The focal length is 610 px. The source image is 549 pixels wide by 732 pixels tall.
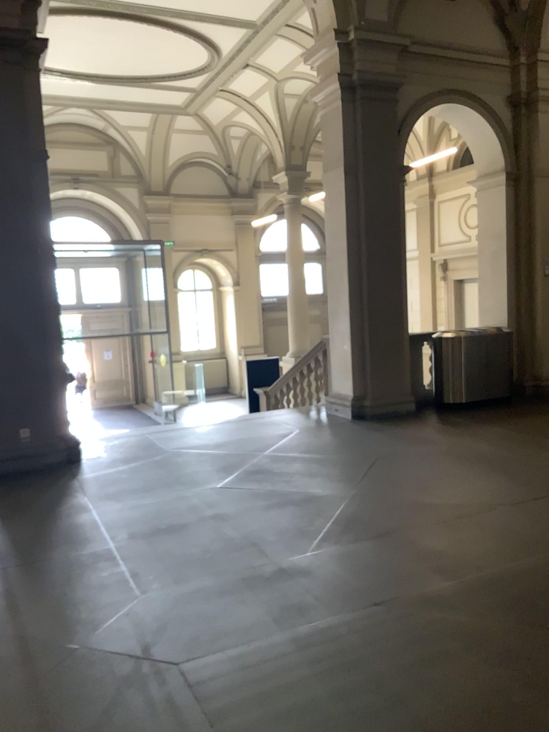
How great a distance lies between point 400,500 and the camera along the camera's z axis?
456 centimetres

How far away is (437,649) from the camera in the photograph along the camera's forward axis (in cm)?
263

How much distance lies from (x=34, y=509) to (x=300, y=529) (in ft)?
7.05

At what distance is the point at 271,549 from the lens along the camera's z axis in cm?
382

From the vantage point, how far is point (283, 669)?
2.55m

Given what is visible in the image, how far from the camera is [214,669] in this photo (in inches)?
101

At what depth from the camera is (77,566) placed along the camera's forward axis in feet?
12.1

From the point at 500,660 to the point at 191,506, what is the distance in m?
2.69

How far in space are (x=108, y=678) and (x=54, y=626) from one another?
57cm

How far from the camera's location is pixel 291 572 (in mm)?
3473

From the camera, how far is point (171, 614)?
10.00 feet

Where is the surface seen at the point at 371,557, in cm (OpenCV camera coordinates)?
(58, 117, 360)

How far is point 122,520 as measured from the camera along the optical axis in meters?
4.45

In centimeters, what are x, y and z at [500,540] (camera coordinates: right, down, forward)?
(138, 111, 373)

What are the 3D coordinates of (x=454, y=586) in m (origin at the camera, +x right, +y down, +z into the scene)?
(0.94, 1.18, 3.18)
